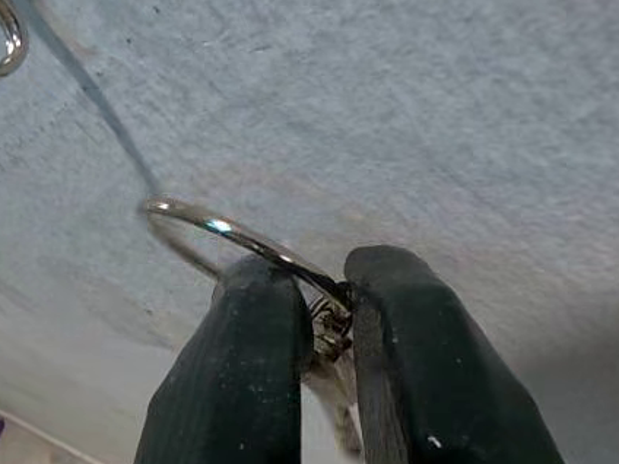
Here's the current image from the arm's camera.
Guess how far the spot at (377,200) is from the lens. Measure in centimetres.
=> 10.0 centimetres
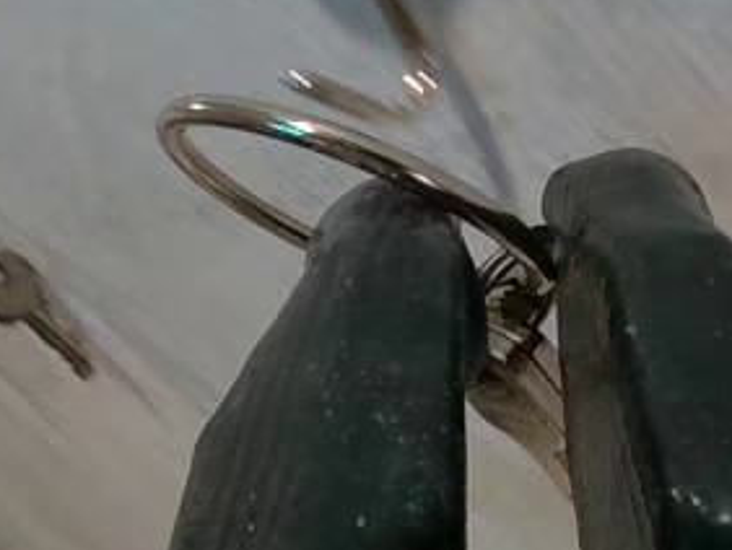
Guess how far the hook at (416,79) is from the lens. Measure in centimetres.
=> 14.8 centimetres
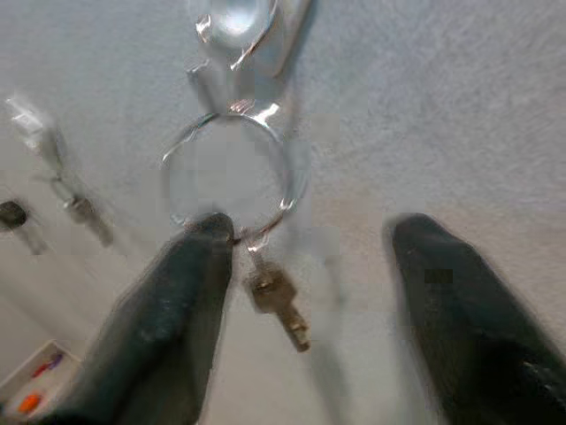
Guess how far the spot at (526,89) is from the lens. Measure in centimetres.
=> 9.4 centimetres
